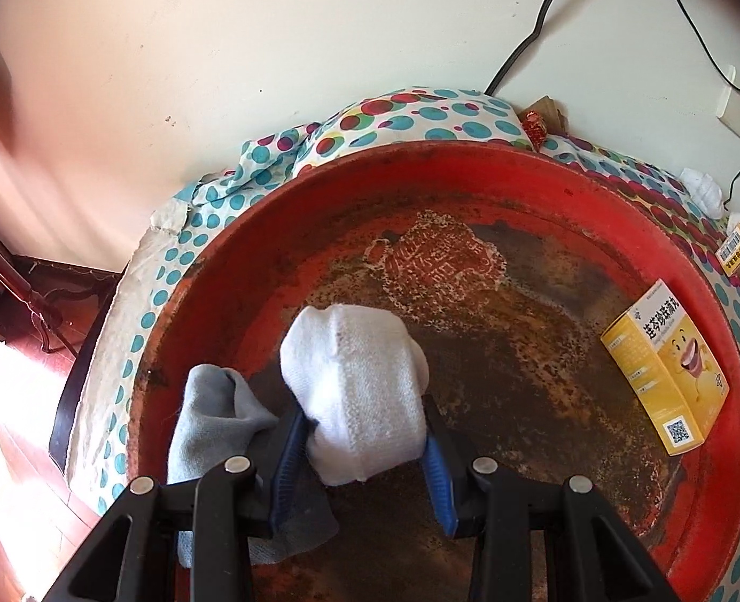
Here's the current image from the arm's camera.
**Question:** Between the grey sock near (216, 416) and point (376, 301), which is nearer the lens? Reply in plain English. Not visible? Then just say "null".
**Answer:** the grey sock near (216, 416)

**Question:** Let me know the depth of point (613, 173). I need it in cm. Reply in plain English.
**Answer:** About 24.4 cm from the camera.

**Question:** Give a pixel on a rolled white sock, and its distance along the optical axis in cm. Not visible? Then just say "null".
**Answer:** (360, 389), 9.2 cm

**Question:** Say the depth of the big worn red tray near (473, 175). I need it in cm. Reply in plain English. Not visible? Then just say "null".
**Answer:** Depth: 19.9 cm.

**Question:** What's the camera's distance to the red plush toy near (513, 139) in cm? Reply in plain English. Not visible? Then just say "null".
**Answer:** null

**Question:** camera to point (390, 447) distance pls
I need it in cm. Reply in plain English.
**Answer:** About 9.0 cm.

